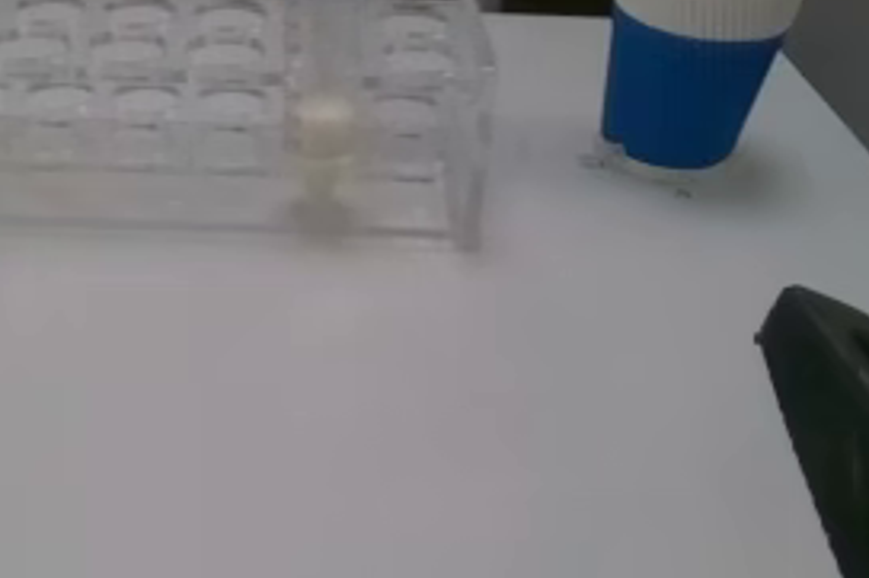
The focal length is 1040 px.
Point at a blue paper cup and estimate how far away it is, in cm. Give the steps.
Position in the image: (698, 30)
Opposite edges: (610, 41), (772, 59)
Span in the image = √((772 - 610)² + (59 - 41)²) = 163 px
Actual span ≈ 6.4 cm
Distance from the camera = focal length × actual span / span in the image = 1040 × 6.4 / 163 = 40.8 cm
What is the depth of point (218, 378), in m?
0.35
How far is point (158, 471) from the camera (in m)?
0.32
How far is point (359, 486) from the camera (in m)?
0.31
